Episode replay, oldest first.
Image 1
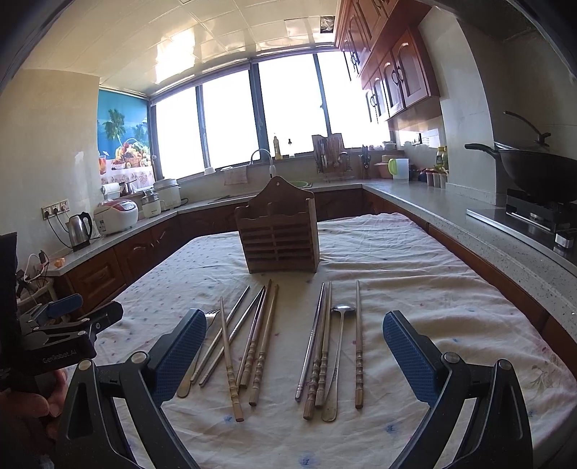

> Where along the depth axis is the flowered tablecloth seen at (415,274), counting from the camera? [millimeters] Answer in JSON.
{"estimate_mm": 345}
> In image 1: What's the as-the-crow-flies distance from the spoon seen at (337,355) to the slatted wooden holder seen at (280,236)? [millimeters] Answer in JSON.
{"estimate_mm": 250}
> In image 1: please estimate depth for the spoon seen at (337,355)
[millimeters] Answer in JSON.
{"estimate_mm": 219}
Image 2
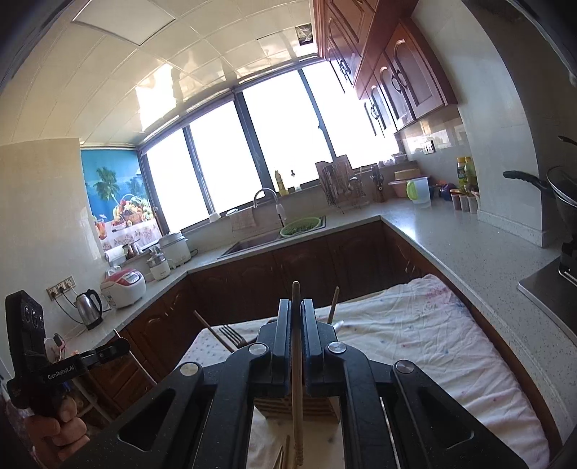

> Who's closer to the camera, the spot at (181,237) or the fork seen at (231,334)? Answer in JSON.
{"estimate": "fork seen at (231,334)"}
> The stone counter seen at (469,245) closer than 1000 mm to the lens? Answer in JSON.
{"estimate": true}
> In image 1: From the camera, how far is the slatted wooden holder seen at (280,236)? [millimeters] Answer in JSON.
{"estimate_mm": 413}
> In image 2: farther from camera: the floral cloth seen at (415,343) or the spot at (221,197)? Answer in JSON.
{"estimate": "spot at (221,197)"}
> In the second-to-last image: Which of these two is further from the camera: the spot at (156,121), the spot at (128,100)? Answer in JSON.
{"estimate": "spot at (156,121)"}
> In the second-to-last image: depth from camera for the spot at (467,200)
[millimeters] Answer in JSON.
{"estimate_mm": 614}
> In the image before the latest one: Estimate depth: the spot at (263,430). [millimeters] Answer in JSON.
{"estimate_mm": 141}
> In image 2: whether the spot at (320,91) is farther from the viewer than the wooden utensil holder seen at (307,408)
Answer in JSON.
{"estimate": true}
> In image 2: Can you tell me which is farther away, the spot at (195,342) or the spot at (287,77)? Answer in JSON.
{"estimate": "spot at (287,77)"}
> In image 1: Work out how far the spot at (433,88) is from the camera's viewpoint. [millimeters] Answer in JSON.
{"estimate_mm": 656}
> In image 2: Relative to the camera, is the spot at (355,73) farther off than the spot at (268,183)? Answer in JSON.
{"estimate": false}
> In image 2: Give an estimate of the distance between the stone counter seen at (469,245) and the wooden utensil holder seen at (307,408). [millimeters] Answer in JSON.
{"estimate_mm": 628}
